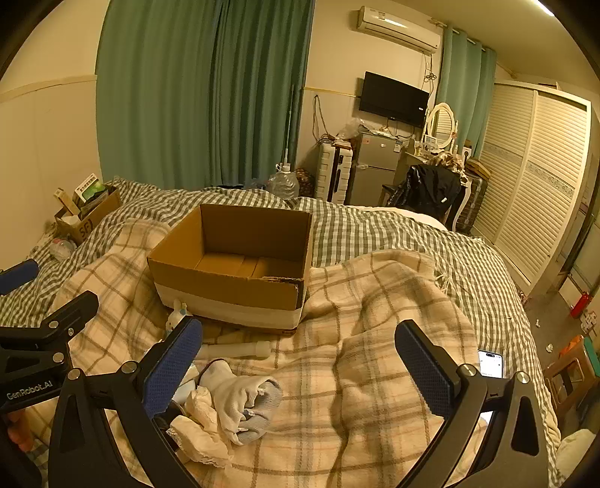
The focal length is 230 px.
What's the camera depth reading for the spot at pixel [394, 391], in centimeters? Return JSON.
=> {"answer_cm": 19.7}
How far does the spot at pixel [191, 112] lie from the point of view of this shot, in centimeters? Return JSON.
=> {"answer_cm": 153.8}
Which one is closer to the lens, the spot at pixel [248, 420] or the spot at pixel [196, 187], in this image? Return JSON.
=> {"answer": "spot at pixel [248, 420]"}
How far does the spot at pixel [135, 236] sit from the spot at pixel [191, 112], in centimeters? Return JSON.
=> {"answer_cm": 174.0}
